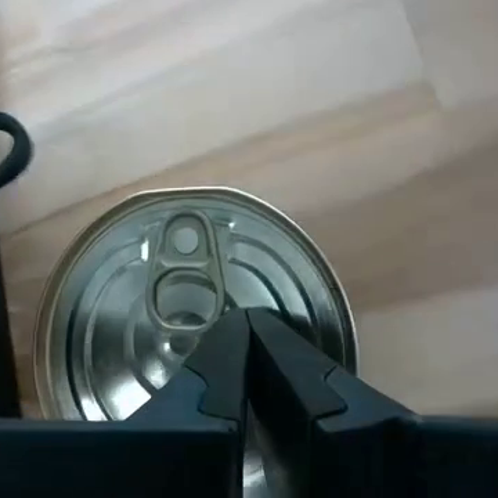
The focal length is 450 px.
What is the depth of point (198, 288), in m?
0.125
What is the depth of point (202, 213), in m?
0.127
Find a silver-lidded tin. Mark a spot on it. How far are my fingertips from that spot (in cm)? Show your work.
Where the fingertips would meet: at (250, 331), depth ~ 11.0 cm
Silver-lidded tin: at (192, 253), depth ~ 12.6 cm
Forward = object depth - fingertip depth = 12.6 - 11.0 = 1.6 cm
Right of the fingertips ~ -1.5 cm
Down from the fingertips ~ -1.9 cm
Distance = sqrt(forward**2 + right**2 + down**2) = sqrt(1.6**2 + (-1.5)**2 + (-1.9)**2) = 2.9 cm
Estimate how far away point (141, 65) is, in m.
0.178
